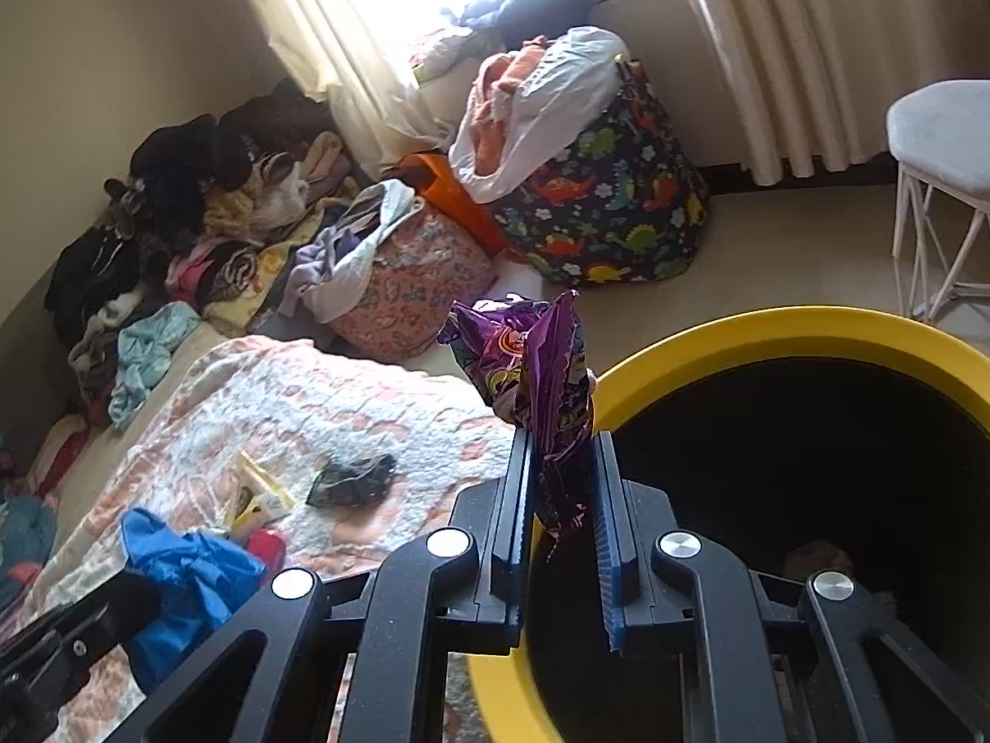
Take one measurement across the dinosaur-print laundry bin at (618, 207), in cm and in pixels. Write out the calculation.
Physical size: about 49.0 cm
Edge pixels: (548, 279), (676, 138)
Apparent size = sqrt((676 - 548)^2 + (279 - 138)^2) = 190 px
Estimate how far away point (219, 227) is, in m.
1.431
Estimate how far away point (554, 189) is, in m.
1.080
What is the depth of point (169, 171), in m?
1.318
